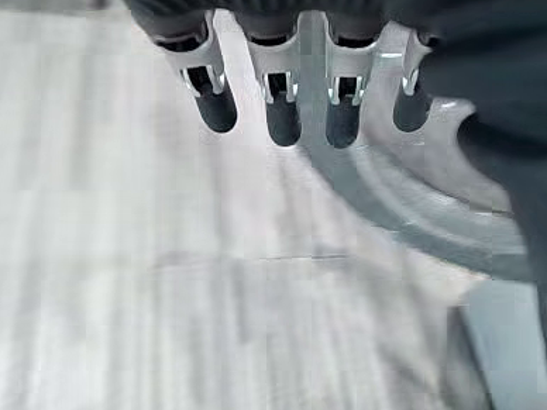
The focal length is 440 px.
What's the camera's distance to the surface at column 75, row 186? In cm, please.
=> Estimated at 66.0 cm.
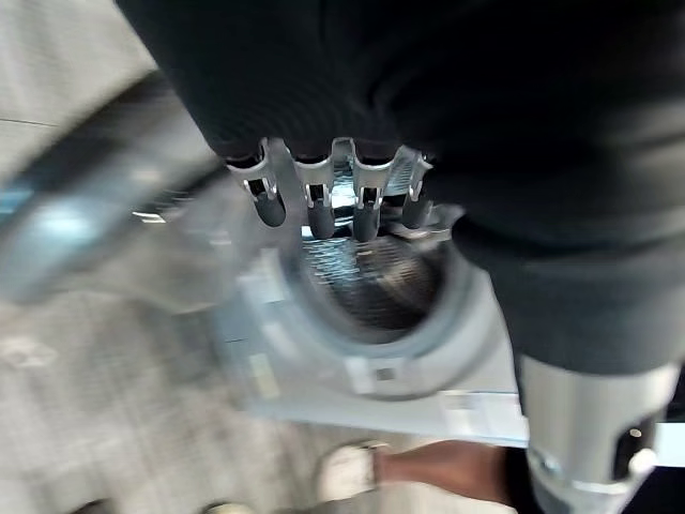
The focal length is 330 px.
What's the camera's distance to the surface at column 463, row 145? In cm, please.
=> Estimated at 5.6 cm.
